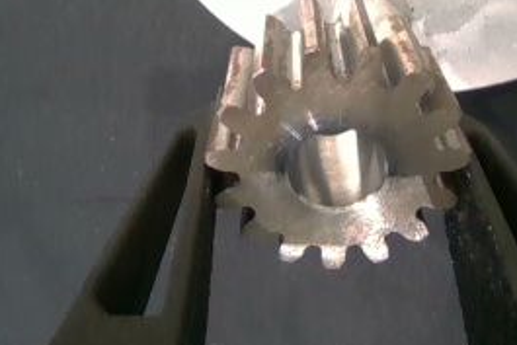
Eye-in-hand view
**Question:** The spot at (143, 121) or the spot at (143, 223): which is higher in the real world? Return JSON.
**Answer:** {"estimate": "spot at (143, 223)"}

